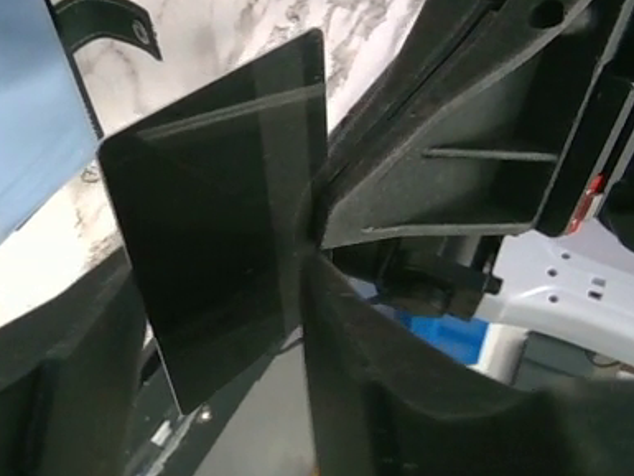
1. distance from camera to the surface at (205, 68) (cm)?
33.8
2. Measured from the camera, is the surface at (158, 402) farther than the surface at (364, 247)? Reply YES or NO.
NO.
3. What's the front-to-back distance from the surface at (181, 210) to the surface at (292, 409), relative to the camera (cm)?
49.3
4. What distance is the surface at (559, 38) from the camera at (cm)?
18.3
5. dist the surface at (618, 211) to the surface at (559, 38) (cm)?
13.4
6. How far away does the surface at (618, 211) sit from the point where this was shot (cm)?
29.3
